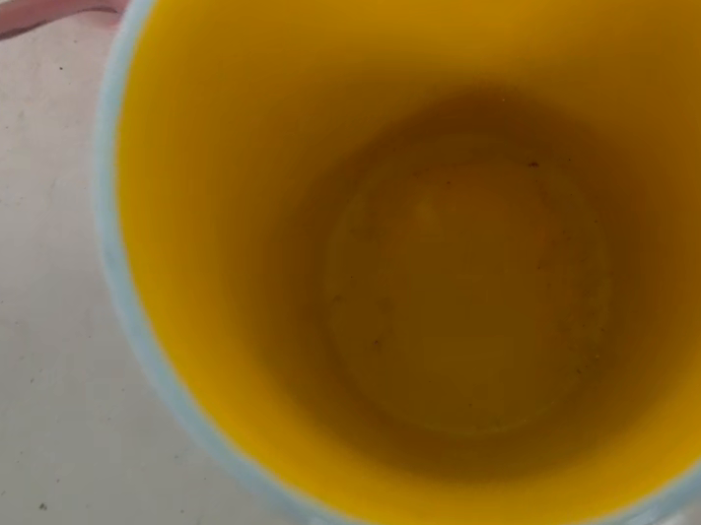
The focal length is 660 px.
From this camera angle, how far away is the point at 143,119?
3.09 inches

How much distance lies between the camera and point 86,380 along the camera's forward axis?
0.660ft

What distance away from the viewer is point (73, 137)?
21.8 centimetres

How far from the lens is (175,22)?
0.080m

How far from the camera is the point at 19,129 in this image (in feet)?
0.725

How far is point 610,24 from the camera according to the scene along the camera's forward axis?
0.096 m

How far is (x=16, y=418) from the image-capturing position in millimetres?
202
